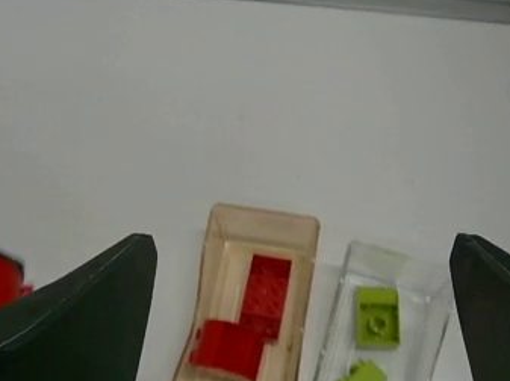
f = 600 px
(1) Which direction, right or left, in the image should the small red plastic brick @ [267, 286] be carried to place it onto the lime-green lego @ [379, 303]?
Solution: right
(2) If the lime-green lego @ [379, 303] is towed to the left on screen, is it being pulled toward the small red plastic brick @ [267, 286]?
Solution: yes
